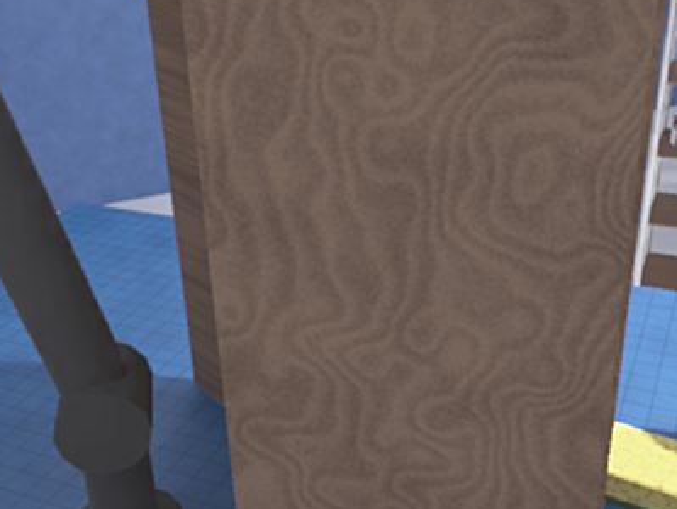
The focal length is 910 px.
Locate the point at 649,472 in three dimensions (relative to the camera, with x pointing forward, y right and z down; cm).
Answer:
(68.6, 23.2, 16.3)

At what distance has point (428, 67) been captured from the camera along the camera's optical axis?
1.016 ft

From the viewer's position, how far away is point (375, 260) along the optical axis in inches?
13.59

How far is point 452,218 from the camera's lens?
0.332 m

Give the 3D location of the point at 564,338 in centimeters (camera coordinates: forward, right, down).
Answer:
(34.4, 8.4, 3.2)

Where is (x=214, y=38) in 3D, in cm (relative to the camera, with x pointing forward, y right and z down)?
(32.0, -4.3, -7.6)

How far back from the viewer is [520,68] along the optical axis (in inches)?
11.98

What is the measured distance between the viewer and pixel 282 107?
1.070ft

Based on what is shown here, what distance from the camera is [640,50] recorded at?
294 mm

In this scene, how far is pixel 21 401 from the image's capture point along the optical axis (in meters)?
0.850

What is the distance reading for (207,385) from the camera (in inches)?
33.08

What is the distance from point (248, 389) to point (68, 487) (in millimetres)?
418

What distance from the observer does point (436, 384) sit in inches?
14.33
